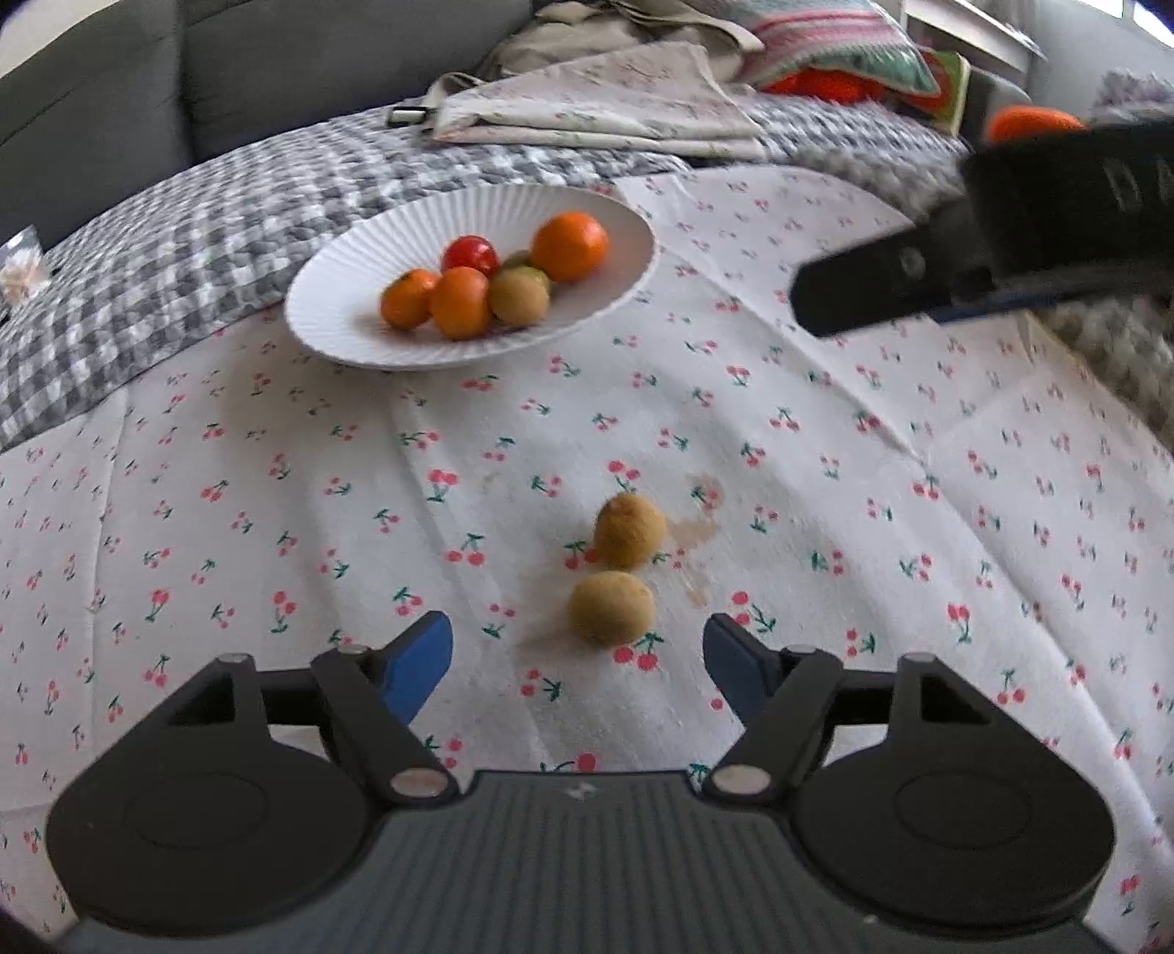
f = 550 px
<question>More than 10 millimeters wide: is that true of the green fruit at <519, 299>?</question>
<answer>yes</answer>
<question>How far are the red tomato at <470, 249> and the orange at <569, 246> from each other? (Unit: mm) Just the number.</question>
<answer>64</answer>
